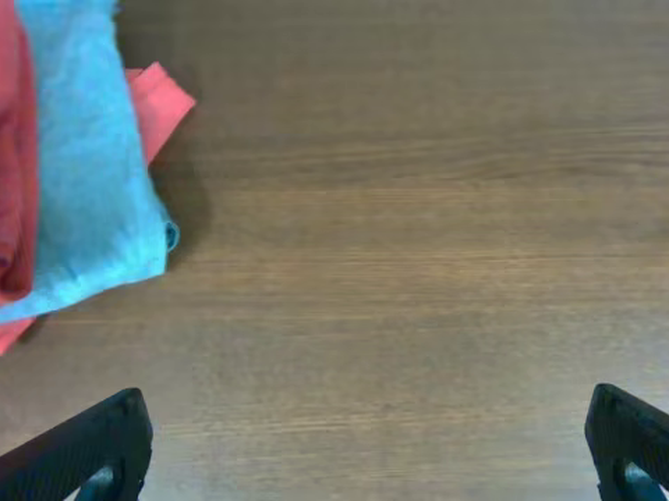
- How long would a straight line from point (x=576, y=380) to point (x=240, y=394) be (mm)?
- 219 mm.
- Tell me if point (x=194, y=163) is nearer to the camera than 600 mm. Yes or no?
- Yes.
- Who's farther from the camera here, point (x=517, y=141) or point (x=576, y=380)?
- Point (x=517, y=141).
- How far is point (x=89, y=245) from me, looking through this camera (mm)?
- 288 mm.
- Please estimate how far point (x=110, y=351) lies from point (x=89, y=245). Report lengths in mm.
- 76 mm.
- Find the distance between point (x=517, y=141) and point (x=436, y=309). Report lengths in mm.
- 146 mm.
- Check whether the distance from the camera to point (x=110, y=351) exceeds 600 mm. Yes or no?
- No.
- At what distance from the camera does point (x=240, y=394) appear (mm)?
- 299 mm.
